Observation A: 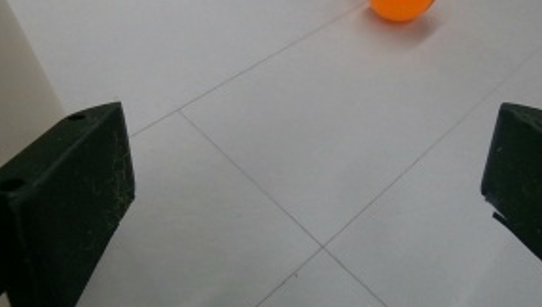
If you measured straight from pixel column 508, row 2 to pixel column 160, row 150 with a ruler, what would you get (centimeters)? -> About 22.6 cm.
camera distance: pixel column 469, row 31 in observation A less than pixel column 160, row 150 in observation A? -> No.
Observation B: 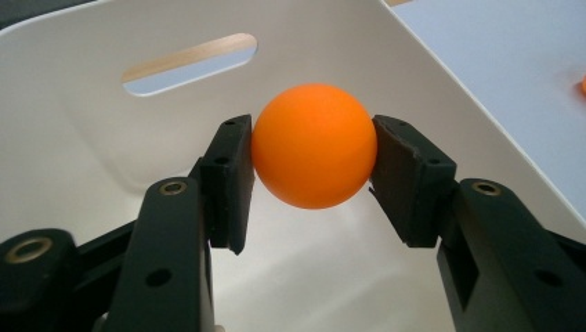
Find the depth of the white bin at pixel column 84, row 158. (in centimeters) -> About 18.4 cm.
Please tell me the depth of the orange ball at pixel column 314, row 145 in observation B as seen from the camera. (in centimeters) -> About 9.7 cm.
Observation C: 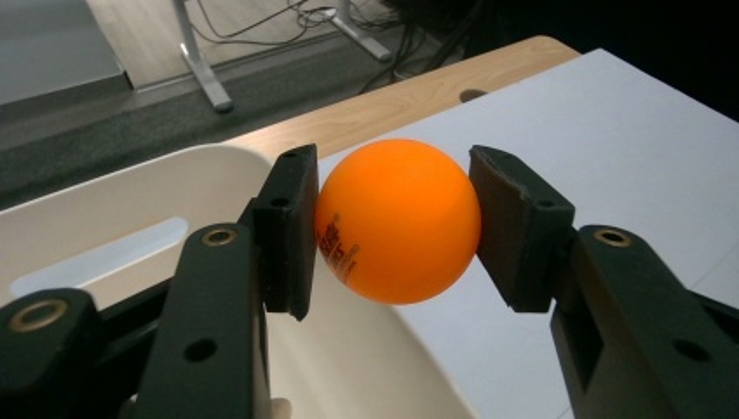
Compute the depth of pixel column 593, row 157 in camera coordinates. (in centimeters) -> About 43.0 cm.
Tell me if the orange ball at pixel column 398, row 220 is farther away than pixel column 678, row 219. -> No.
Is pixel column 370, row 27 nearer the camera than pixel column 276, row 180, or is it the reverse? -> Pixel column 276, row 180.
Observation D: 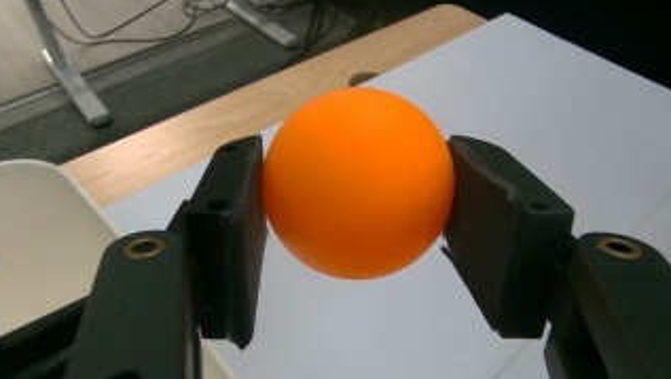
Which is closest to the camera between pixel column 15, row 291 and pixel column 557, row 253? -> Pixel column 557, row 253.
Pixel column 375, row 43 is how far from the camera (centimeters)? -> About 63.3 cm.
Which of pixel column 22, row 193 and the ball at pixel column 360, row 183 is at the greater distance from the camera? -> Pixel column 22, row 193.
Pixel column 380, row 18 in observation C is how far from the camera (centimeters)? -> About 212.5 cm.
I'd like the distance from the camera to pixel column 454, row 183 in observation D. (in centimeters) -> About 10.5 cm.
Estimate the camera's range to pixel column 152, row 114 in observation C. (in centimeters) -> About 146.0 cm.
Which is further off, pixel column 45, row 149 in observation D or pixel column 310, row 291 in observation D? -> Pixel column 45, row 149 in observation D.
